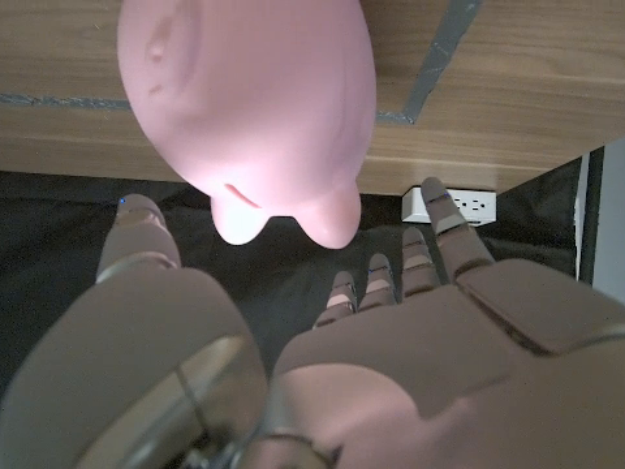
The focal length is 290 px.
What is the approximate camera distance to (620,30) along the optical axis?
16.5 centimetres

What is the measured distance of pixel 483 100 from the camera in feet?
0.791

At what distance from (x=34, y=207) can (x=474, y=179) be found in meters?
0.809

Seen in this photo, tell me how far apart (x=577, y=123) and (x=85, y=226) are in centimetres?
76.4

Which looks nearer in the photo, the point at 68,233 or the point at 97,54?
the point at 97,54

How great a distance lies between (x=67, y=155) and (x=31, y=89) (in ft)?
0.688

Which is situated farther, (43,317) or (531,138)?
(43,317)

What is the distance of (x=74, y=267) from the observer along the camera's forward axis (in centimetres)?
57.6

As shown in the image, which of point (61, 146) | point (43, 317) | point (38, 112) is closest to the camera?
point (38, 112)

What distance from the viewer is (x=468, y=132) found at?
0.296 m

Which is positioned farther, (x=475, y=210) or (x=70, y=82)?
(x=475, y=210)

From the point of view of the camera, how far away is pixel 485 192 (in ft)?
1.526

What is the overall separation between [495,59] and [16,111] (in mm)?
486

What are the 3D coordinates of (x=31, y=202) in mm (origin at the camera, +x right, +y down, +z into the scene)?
(-554, -57, 603)

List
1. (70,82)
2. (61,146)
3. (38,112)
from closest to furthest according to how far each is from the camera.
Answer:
(70,82) → (38,112) → (61,146)

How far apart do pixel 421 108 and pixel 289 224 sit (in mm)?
337

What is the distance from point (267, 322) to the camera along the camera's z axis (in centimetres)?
52.9

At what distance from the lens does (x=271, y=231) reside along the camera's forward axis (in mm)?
556

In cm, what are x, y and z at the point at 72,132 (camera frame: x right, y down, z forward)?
(-31.0, -12.1, 39.4)

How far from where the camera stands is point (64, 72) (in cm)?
27.0

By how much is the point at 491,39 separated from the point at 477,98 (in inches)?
2.48

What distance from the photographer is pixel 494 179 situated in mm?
413

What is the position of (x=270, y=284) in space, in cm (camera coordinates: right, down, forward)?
(-7.7, 8.6, 53.7)
